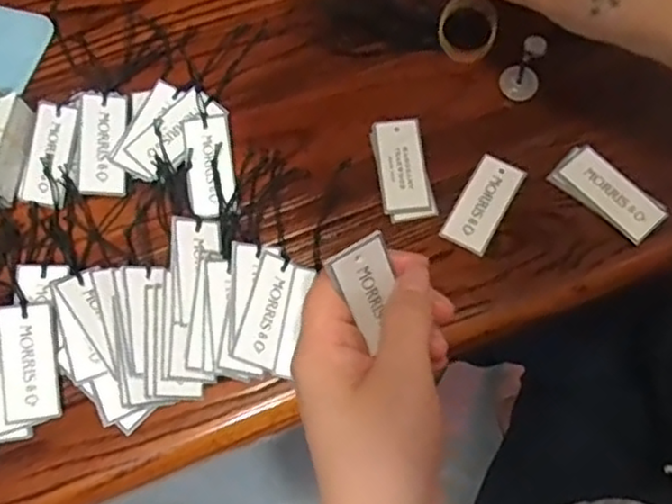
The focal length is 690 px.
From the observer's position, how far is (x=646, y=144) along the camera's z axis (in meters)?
0.386

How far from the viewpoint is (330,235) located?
0.374 meters

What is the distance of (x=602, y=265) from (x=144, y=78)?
28.6cm

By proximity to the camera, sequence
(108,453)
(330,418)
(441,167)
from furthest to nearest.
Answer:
(441,167) > (108,453) > (330,418)

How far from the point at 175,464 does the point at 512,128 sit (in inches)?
10.17

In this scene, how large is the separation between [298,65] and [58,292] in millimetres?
192

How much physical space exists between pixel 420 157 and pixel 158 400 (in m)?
0.189

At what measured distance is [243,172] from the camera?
15.18 inches

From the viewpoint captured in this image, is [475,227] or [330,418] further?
[475,227]

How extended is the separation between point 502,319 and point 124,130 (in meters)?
0.234

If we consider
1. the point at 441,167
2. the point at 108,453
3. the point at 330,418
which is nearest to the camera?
the point at 330,418

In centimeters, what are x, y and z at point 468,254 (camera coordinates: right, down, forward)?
(7.0, 0.1, 36.6)

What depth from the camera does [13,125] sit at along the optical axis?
1.261ft

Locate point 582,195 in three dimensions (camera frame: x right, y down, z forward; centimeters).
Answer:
(13.2, -3.0, 37.1)

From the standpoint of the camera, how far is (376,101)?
15.91 inches

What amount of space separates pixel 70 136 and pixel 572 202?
0.280m

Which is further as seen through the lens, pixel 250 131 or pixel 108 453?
pixel 250 131

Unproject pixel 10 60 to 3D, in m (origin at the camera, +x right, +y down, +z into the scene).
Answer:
(-0.203, -0.119, 0.430)

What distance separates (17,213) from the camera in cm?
38.6

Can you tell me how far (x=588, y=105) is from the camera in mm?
401

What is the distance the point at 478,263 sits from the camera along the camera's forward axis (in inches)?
14.33

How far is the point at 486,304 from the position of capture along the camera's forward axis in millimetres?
356

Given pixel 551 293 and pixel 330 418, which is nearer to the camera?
pixel 330 418
